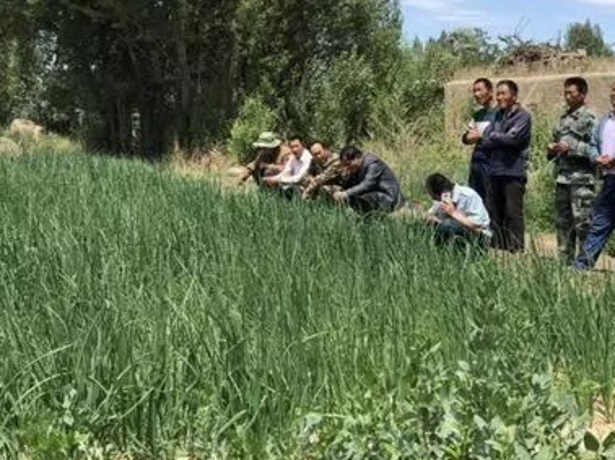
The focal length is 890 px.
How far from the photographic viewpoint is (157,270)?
4.57 m

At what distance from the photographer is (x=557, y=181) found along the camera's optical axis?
6832 mm

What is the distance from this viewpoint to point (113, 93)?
669 inches

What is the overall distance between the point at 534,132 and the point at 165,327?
27.0 feet

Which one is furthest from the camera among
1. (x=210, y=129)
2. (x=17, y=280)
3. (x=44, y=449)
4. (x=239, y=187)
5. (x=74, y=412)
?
(x=210, y=129)

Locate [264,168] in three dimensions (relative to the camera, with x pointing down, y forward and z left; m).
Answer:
(-0.67, 9.53, 0.47)

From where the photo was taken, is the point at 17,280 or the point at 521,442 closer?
the point at 521,442

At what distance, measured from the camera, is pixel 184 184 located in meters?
8.43

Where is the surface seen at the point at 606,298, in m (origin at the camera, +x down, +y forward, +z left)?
(0.28, 3.92, -1.24)

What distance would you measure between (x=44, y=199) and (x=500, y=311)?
4783 millimetres

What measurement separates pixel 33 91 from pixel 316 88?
11.2 meters

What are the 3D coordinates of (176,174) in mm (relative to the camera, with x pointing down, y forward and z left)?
(-689, 10888, 1631)

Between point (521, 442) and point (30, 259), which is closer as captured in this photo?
point (521, 442)

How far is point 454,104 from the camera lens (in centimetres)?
1285

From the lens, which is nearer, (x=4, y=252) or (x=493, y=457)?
(x=493, y=457)

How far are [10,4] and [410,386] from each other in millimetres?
15931

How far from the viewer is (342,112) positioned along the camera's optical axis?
14175 millimetres

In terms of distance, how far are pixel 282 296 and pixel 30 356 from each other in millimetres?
1121

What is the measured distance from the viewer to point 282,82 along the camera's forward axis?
580 inches

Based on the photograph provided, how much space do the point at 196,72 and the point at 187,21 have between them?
3.61ft

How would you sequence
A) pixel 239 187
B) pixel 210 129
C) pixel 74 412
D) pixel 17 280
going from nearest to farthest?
pixel 74 412 < pixel 17 280 < pixel 239 187 < pixel 210 129

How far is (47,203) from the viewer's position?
7.09 m

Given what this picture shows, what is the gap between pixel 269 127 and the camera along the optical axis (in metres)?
13.6
